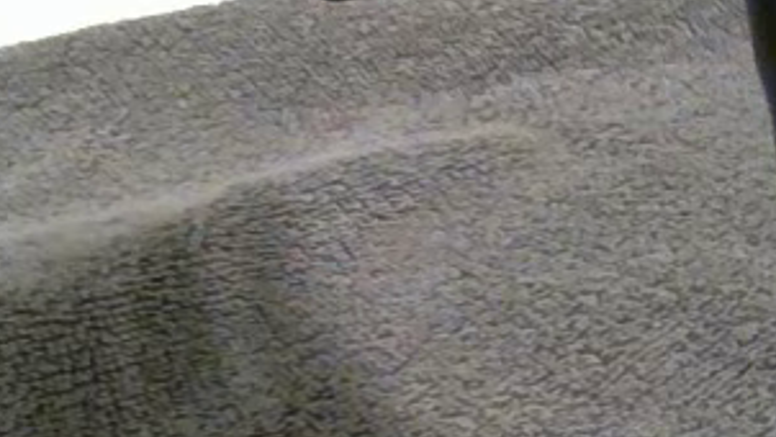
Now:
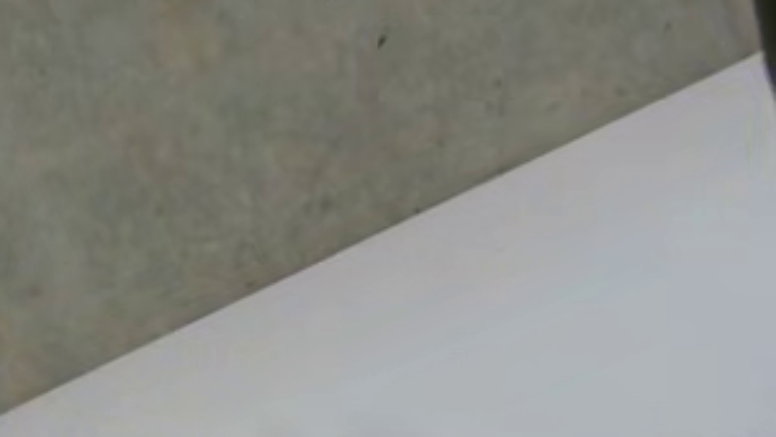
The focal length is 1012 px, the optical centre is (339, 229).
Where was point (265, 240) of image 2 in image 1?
out of view
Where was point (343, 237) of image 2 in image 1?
out of view
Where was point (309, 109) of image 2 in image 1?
out of view
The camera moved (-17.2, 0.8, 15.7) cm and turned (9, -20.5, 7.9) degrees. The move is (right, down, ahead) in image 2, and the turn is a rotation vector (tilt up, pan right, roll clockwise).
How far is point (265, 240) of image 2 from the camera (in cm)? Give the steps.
In image 1: out of view, so can't triangulate
Depth ~ 58.9 cm
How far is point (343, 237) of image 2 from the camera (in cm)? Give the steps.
In image 1: out of view, so can't triangulate
Depth ~ 59.4 cm
